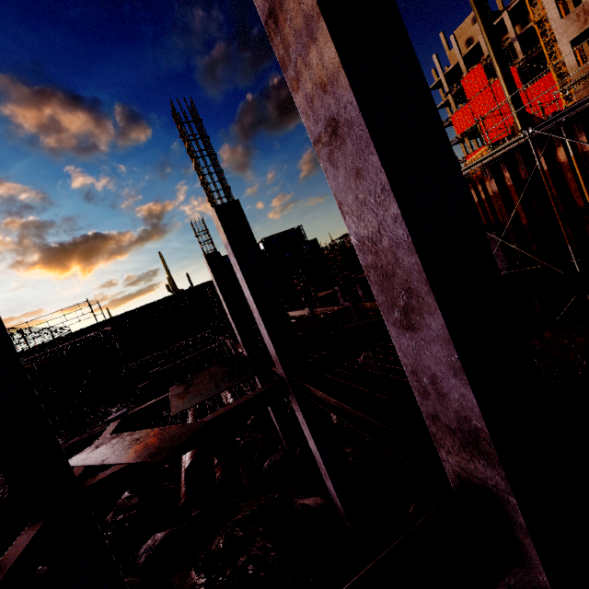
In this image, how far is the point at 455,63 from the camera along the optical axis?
175 feet

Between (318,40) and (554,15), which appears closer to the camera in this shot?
(318,40)

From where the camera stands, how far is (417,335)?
2100mm

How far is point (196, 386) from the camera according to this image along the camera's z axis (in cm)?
928

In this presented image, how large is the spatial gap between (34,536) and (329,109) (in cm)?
674

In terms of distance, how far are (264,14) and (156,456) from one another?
249 inches

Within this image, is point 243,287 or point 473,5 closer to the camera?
point 243,287

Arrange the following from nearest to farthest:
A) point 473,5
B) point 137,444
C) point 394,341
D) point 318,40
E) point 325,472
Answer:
point 318,40
point 394,341
point 137,444
point 325,472
point 473,5

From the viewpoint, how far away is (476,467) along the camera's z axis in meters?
2.09

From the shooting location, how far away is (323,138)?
2.17 m

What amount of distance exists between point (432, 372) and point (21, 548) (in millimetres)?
6029

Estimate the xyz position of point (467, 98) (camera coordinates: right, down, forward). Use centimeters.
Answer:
(3040, -3445, 5188)

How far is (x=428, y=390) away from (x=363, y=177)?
64.3 inches

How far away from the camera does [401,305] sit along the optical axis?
2121 mm

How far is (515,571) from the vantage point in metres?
2.15

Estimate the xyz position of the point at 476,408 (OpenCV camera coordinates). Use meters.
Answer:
(1.15, 0.72, 1.87)

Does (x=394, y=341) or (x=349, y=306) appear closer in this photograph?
(x=394, y=341)

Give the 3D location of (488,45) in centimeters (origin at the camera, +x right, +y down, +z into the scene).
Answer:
(618, -794, 940)

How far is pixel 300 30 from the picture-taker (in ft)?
6.39

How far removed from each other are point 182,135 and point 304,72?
5683 millimetres

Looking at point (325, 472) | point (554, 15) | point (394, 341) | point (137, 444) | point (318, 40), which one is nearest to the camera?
point (318, 40)

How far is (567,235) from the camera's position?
24.8 ft

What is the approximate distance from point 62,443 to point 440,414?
16.6 meters
